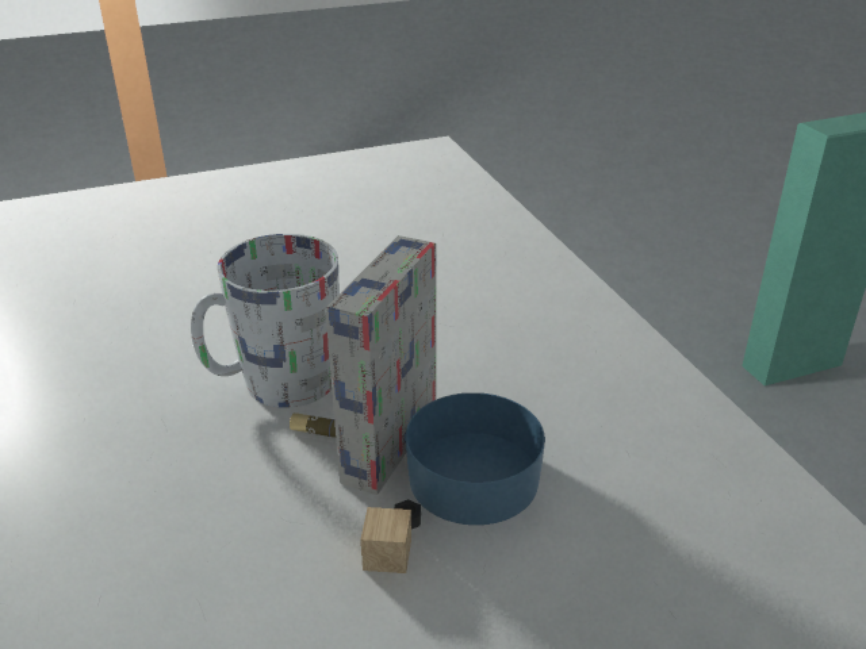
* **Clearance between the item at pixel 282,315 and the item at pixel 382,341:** 5.4 cm
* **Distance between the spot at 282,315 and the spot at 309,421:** 9.0 cm
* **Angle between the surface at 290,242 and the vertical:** 3 deg
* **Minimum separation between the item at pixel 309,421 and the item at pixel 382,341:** 1.6 cm
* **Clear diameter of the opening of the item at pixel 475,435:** 10.0 cm
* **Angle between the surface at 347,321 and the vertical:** 0 deg
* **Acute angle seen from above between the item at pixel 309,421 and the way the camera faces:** 75 deg
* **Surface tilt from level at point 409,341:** 90 deg
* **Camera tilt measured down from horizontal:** 33 deg
